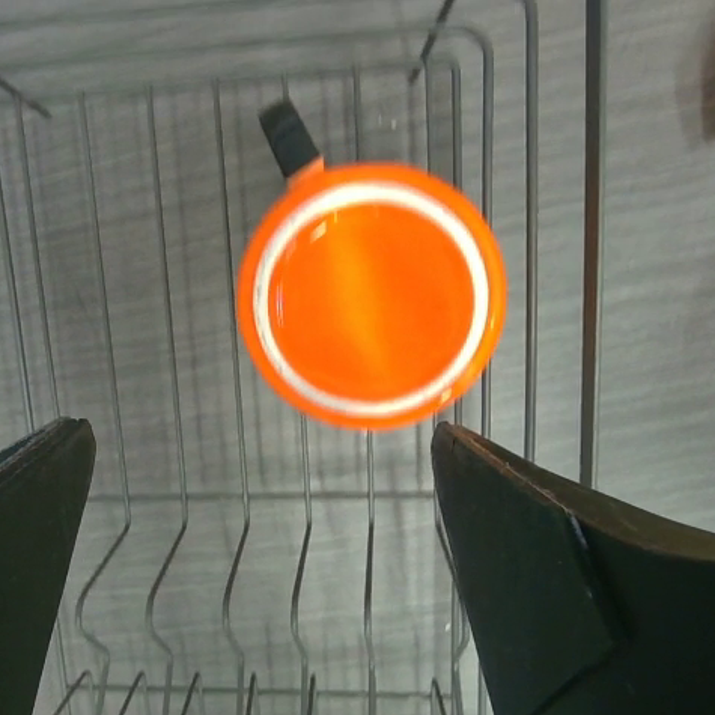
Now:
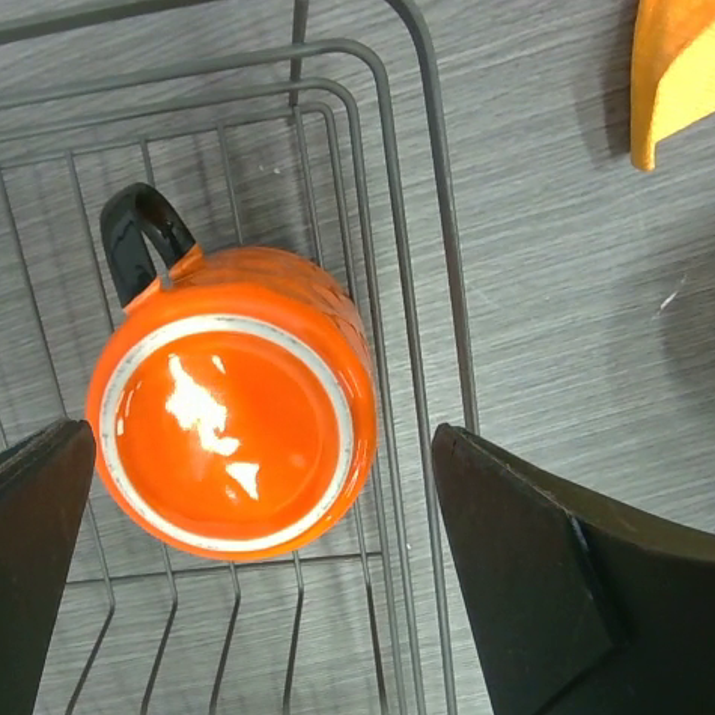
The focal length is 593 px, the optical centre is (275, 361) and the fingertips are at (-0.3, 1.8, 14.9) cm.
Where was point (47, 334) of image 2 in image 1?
[166, 252]
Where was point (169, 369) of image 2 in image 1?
[325, 235]
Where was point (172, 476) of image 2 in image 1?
[311, 337]
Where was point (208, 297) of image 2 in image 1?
[368, 174]
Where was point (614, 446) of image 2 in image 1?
[684, 418]
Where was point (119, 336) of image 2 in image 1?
[281, 207]
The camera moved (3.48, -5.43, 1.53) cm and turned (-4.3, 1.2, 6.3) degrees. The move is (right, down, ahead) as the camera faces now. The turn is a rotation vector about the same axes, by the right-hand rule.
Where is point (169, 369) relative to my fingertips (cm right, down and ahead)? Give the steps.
In image 1: (325, 235)
Lens distortion: small
With the camera's turn undone = (325, 235) rotated by (4.3, -1.2, -6.3) degrees = (297, 184)
Disparity in y = 184 - 369 = -185 px
Pixels from centre = 184 - 361 = -177 px
Depth = (focal length × move down - pixels from centre × move ahead) / disparity = (593 × (-5.43) - (-177) × 1.53) / (-185) = (-3219.99 - (-270.81)) / (-185) = -2949.18 / (-185) = 15.9 cm
Right of the camera = (x - centre x) × depth / focal length = (169 - 275) × 15.9 / 593 = -2.8 cm
Down from the camera = (y - centre y) × depth / focal length = (369 - 361) × 15.9 / 593 = 0.2 cm
From the fingertips = (right, down, depth) - fingertips = (-2.8, 0.2, 15.9) - (-0.3, 1.8, 14.9) = (-2.5, -1.6, 1.0) cm
Between the fingers? no
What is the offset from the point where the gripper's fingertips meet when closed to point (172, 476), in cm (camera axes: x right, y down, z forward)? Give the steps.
In image 1: (311, 337)
Lens distortion: small
With the camera's turn undone = (311, 337) rotated by (4.3, -1.2, -6.3) degrees = (293, 289)
Disparity in y = 289 - 476 = -187 px
Pixels from centre = 289 - 361 = -72 px
Depth = (focal length × move down - pixels from centre × move ahead) / disparity = (593 × (-5.43) - (-72) × 1.53) / (-187) = (-3219.99 - (-110.16)) / (-187) = -3109.83 / (-187) = 16.6 cm
Right of the camera = (x - centre x) × depth / focal length = (172 - 275) × 16.6 / 593 = -2.9 cm
Down from the camera = (y - centre y) × depth / focal length = (476 - 361) × 16.6 / 593 = 3.2 cm
From the fingertips = (right, down, depth) - fingertips = (-2.9, 3.2, 16.6) - (-0.3, 1.8, 14.9) = (-2.6, 1.4, 1.7) cm
Between the fingers? no
